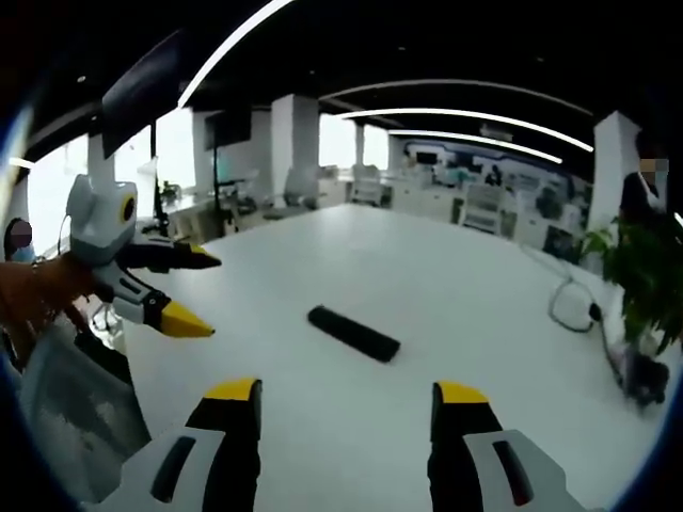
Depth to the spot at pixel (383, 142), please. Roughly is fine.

475 cm

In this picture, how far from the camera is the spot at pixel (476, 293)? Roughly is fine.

42 cm

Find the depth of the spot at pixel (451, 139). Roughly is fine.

393 cm

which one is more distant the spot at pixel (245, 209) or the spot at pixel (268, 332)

The spot at pixel (245, 209)

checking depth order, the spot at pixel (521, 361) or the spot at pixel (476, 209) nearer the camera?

The spot at pixel (521, 361)

